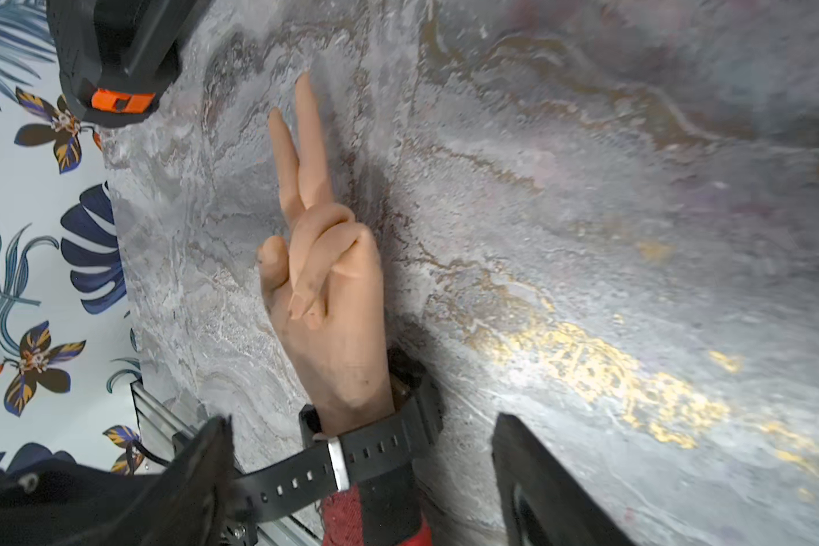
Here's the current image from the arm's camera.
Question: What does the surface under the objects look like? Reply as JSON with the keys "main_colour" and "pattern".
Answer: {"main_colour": "grey", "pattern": "marbled, with gold patches"}

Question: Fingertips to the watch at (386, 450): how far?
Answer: 0.107 metres

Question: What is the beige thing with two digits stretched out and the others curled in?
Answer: A model hand

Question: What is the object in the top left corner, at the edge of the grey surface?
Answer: It is a black plastic object with a bright orange part on it, possibly a tool or its battery.

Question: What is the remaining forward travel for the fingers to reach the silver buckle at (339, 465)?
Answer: 0.053 metres

